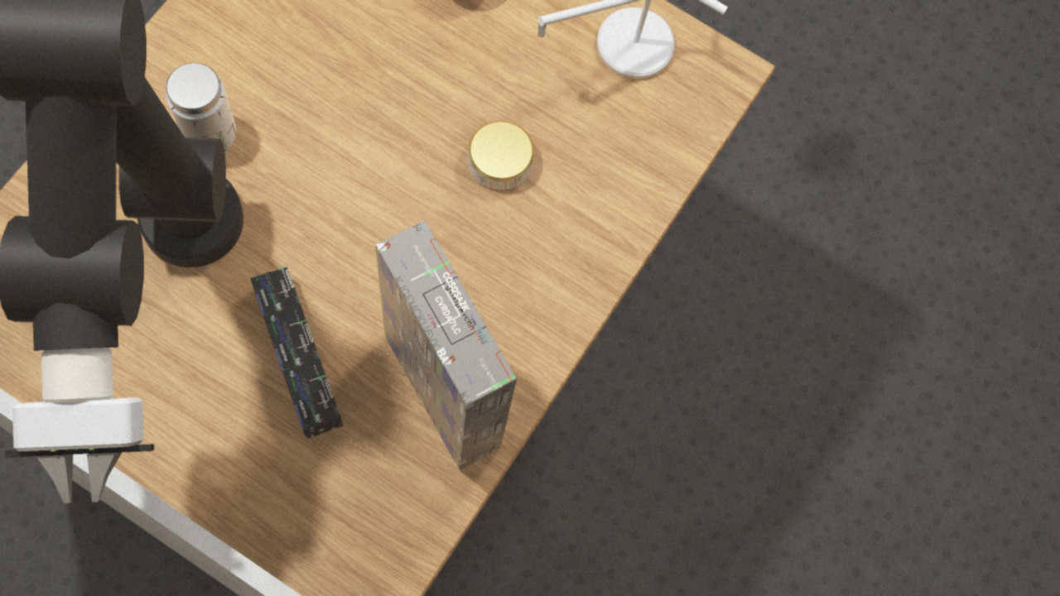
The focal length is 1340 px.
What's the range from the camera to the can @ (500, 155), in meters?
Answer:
1.70 m
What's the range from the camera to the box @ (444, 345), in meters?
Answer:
1.32 m
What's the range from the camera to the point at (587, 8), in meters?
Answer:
1.63 m
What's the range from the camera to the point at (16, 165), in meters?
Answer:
2.64 m
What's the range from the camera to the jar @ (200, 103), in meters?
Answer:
1.59 m
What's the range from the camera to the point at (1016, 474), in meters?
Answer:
2.58 m
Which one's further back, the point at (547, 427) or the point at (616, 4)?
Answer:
The point at (547, 427)
